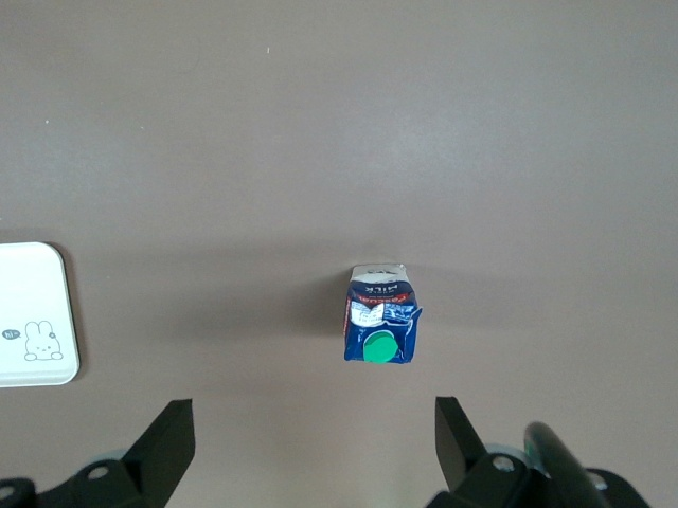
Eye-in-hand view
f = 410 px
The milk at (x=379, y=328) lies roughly 9.4 inches from the fingertips.
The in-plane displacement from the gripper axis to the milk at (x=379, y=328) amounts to 2.0 inches right and 1.5 inches down.
